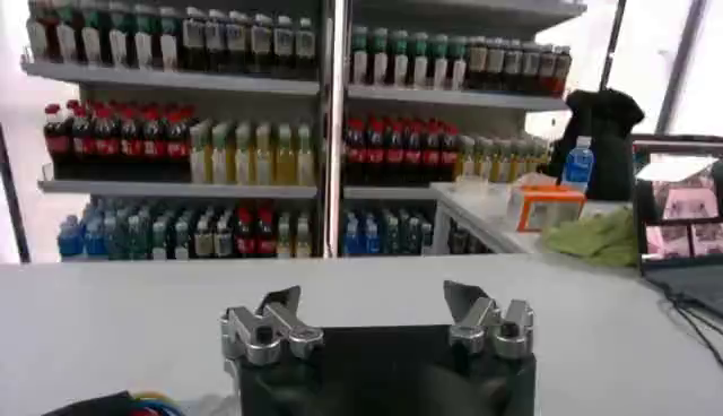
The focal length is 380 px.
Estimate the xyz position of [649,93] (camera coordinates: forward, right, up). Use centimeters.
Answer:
(218.6, 167.4, 72.0)

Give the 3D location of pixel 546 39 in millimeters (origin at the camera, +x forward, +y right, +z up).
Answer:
(1842, 896, 874)

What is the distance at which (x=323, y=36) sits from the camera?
3.731ft

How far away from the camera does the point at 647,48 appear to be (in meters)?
2.094

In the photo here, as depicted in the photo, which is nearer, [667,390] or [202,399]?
[202,399]

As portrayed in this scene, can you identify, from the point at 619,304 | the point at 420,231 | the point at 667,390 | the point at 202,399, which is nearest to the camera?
the point at 202,399

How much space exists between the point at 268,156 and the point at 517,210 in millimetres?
855

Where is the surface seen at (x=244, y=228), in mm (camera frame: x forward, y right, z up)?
(1359, -442, -50)

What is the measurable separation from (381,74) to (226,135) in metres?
0.587

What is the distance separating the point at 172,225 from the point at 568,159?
1327mm

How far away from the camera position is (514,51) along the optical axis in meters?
1.382

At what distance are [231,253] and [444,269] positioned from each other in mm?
994

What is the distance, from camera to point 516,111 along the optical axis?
1774 mm

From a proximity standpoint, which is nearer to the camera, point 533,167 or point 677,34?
point 533,167

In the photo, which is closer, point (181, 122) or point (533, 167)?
point (181, 122)

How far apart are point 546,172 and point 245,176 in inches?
40.89

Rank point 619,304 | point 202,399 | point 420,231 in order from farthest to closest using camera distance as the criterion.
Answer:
point 420,231 > point 619,304 > point 202,399

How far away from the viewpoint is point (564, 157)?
1.206m

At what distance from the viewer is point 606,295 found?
22.25 inches

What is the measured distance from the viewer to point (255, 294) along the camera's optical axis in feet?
1.643

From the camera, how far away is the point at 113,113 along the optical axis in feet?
4.092

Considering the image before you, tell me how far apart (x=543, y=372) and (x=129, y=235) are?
54.29 inches

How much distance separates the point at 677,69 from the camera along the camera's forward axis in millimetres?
2173
